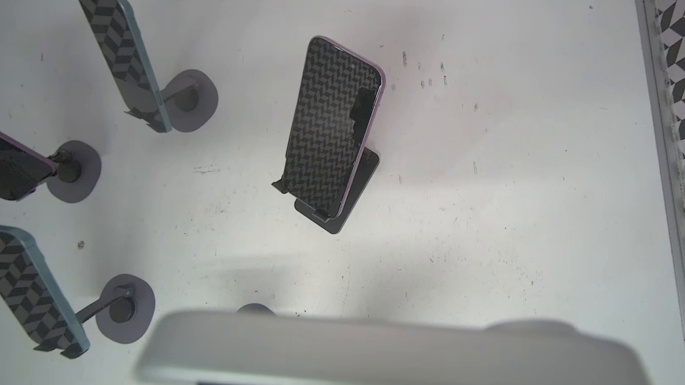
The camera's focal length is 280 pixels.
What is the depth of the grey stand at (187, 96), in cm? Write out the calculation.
Actual span ≈ 8.0 cm
Opposite edges: (175, 76), (204, 123)
Span in pixels = sqrt((204 - 175)^2 + (123 - 76)^2) = 55 px
Distance = focal length * actual span / span in pixels = 280 * 8.0 / 55 = 40.7 cm
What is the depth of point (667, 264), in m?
0.349
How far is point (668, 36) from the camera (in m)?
0.356
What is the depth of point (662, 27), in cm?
36.3
